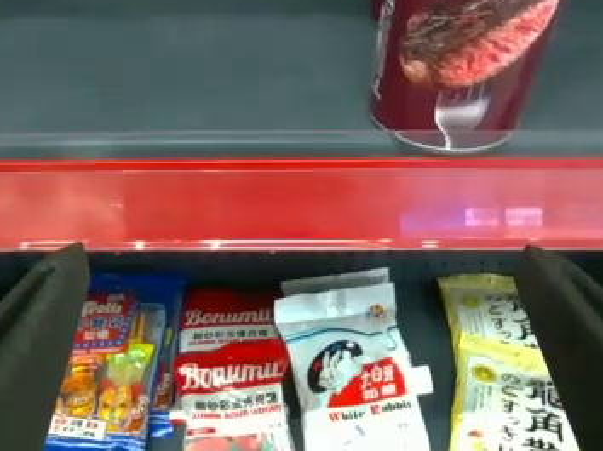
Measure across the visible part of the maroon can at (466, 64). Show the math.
Physical size ~ 6.0 cm
Endpoints: (375, 64), (535, 64)
Size in the image = 535 - 375 = 160 px
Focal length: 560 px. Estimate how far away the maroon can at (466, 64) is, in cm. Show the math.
Depth = focal length * physical size / size in the image = 560 * 6.0 / 160 = 21.0 cm
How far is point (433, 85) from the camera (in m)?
0.22
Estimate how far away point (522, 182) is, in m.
0.24
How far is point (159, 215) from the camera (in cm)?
24.5
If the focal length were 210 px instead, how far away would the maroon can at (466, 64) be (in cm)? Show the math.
Depth = focal length * physical size / size in the image = 210 * 6.0 / 160 = 7.9 cm
